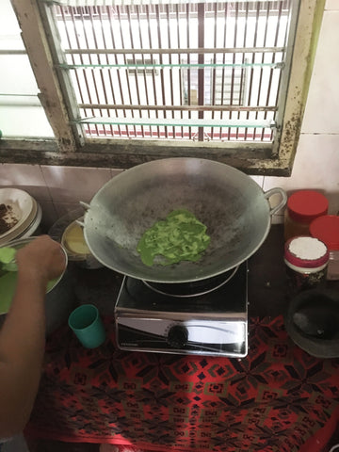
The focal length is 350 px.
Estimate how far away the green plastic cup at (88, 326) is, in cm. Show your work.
Edge pixels: (79, 306), (93, 348)
Real size ≈ 14.3 cm
Size in pixels = √((93 − 79)² + (348 − 306)²) = 44 px
Depth = focal length × real size ÷ size in pixels = 350 × 14.3 ÷ 44 = 113.8 cm
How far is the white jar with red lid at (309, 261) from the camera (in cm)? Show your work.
Edge pixels: (302, 236), (302, 290)
Real size ≈ 16.7 cm
Size in pixels = 290 − 236 = 54 px
Depth = focal length × real size ÷ size in pixels = 350 × 16.7 ÷ 54 = 108.2 cm
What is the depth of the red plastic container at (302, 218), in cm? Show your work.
Edge pixels: (306, 189), (306, 235)
Real size ≈ 16.4 cm
Size in pixels = 235 − 189 = 46 px
Depth = focal length × real size ÷ size in pixels = 350 × 16.4 ÷ 46 = 124.8 cm
